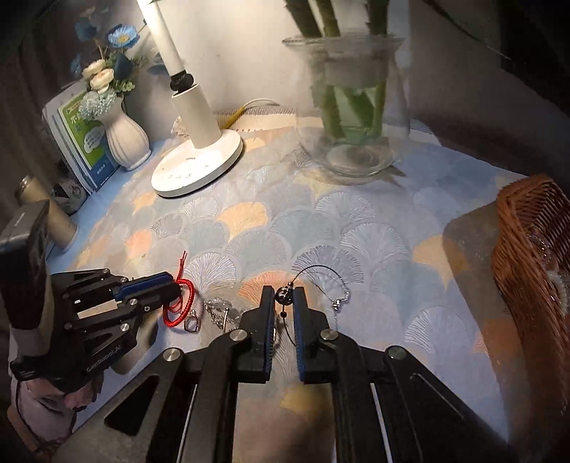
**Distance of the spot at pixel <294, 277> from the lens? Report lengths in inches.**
Its depth is about 6.7 inches.

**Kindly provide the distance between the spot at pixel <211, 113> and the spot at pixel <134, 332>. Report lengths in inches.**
approx 12.3 inches

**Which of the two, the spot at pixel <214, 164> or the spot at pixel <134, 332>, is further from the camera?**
My answer is the spot at pixel <214, 164>.

